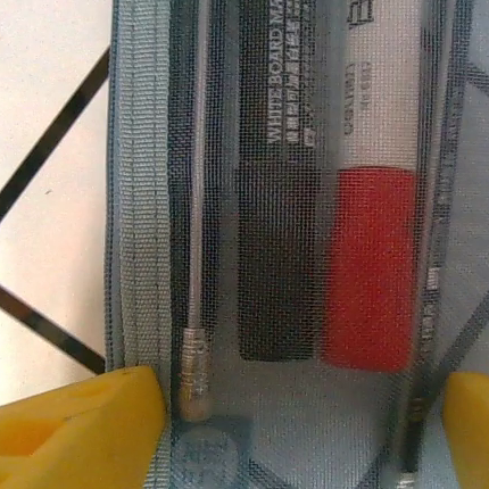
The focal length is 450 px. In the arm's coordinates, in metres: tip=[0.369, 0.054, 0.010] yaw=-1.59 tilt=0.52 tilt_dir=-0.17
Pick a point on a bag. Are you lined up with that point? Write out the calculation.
Bag: pixel (381, 159)
Where the gripper would land: (298, 391)
Gap right in the picture ≈ 0.015 m
Gap up in the picture ≈ 0.047 m
Picture right, in the arm's axes = (cos(yaw), sin(yaw)) = (cos(-1.59), sin(-1.59)) = (-0.019, -1.000)
Picture up, in the arm's axes = (-sin(yaw), cos(yaw)) = (1.000, -0.019)
Move = gap right × picture right + gap up × picture up = 0.015 × (-0.019, -1.000) + 0.047 × (1.000, -0.019) = (0.047, -0.016) m
Target = tip + move = (0.369, 0.054) + (0.047, -0.016) = (0.416, 0.038) m
Length of the move = √(0.047² + (-0.016)²) = 0.050 m
Lined up (within 0.02 m)? 0.050 ≥ 0.02, so no
